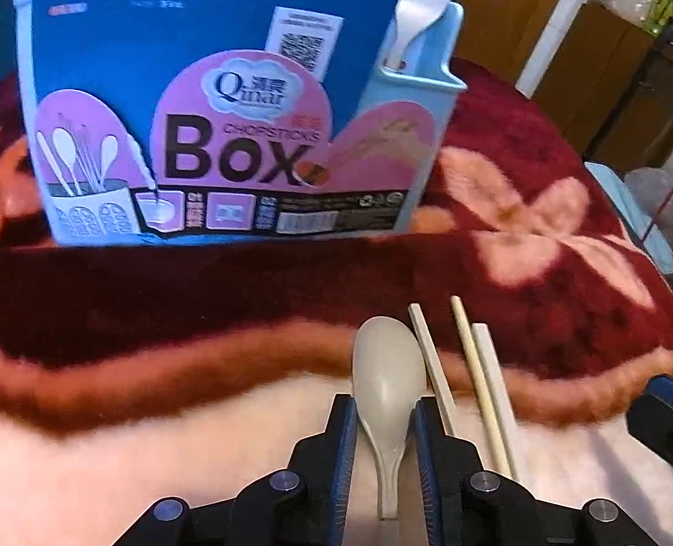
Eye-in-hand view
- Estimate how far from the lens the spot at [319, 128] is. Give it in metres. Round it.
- Depth: 0.13 m.
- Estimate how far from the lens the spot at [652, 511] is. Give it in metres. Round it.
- Depth: 0.10 m.
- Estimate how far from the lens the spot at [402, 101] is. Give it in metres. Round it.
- Depth: 0.13 m.
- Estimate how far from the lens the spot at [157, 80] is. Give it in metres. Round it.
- Depth: 0.10 m.
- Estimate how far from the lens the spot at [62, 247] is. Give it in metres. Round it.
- Depth: 0.15 m.
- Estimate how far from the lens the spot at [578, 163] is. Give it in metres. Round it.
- Depth: 0.29 m.
